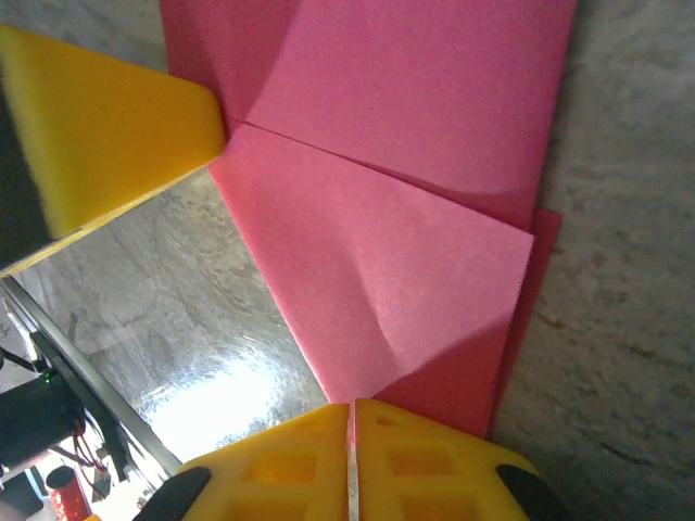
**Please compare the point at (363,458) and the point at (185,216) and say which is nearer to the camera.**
the point at (363,458)

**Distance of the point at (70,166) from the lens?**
2.9 inches

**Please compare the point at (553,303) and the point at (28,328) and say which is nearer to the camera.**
the point at (553,303)

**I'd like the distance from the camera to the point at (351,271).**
3.2 inches

